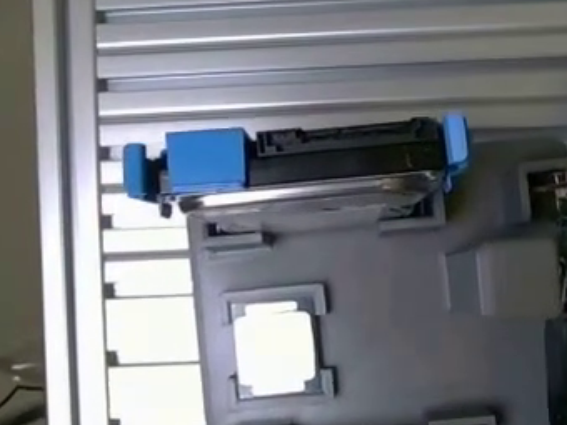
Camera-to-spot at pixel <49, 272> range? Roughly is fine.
390 millimeters
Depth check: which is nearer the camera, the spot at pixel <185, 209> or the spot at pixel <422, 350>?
the spot at pixel <185, 209>
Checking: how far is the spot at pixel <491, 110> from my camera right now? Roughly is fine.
373 millimeters
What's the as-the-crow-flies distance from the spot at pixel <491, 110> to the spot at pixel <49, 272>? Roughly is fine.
271 millimeters
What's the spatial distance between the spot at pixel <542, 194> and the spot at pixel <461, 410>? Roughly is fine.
126 millimeters
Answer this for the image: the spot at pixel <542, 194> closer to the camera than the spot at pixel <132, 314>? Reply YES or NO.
YES
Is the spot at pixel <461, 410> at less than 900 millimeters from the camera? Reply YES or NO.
YES
